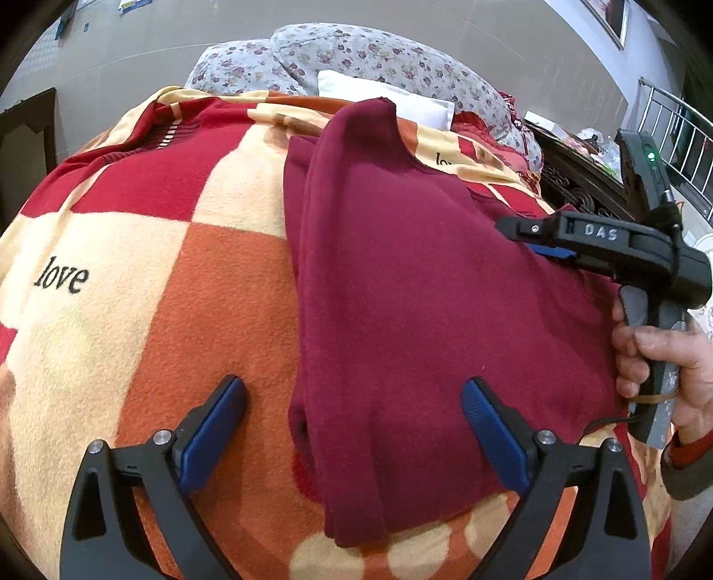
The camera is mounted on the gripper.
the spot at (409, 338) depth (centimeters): 11.1
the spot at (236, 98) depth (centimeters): 27.5
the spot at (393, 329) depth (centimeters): 10.9
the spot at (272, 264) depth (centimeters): 14.1
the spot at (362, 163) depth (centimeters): 15.3
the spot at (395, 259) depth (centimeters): 12.6
